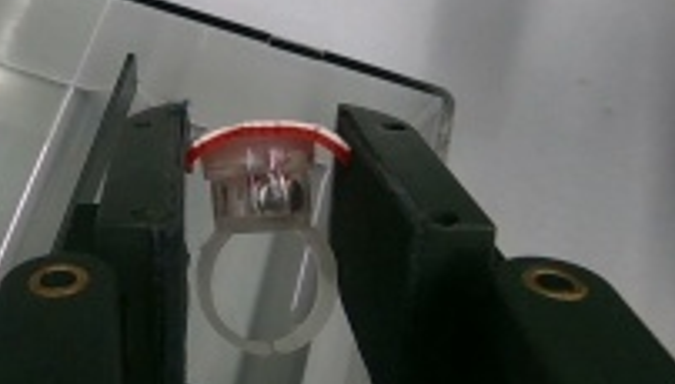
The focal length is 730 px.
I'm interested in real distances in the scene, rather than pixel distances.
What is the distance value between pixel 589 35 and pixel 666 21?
1.00 inches

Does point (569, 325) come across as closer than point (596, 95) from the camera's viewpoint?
Yes

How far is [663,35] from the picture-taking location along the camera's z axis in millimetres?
218

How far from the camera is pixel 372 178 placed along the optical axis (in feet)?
0.281

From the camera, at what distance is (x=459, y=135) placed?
190mm

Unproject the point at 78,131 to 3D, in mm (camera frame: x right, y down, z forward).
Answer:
(-60, -14, 161)

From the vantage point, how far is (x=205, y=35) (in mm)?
132

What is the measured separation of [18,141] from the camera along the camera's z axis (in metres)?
0.157

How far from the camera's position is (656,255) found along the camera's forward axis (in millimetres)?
194

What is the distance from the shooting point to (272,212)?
8.5cm

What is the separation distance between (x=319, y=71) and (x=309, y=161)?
5.4 centimetres

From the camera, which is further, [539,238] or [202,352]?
[539,238]

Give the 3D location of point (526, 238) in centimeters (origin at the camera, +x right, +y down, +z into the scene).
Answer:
(4.3, 1.1, 18.5)

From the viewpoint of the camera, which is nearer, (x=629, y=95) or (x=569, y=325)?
(x=569, y=325)

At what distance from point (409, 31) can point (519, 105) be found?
0.034 m

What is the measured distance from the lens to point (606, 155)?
20.0 centimetres
